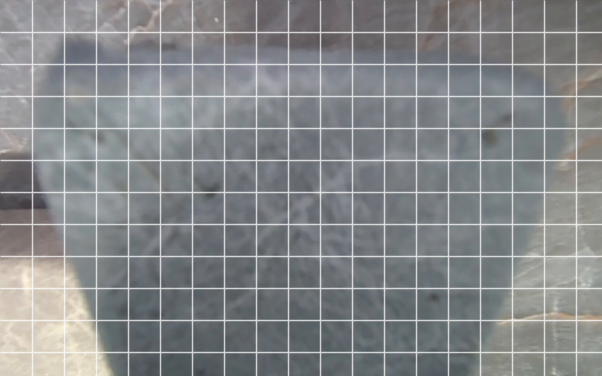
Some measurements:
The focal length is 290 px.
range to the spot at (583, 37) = 8.6 cm.
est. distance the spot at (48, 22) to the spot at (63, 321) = 8.4 cm.
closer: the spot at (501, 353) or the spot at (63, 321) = The spot at (63, 321).
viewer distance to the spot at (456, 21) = 8.5 cm.
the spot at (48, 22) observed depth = 8.7 cm.
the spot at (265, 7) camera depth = 8.5 cm.
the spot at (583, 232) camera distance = 10.7 cm.
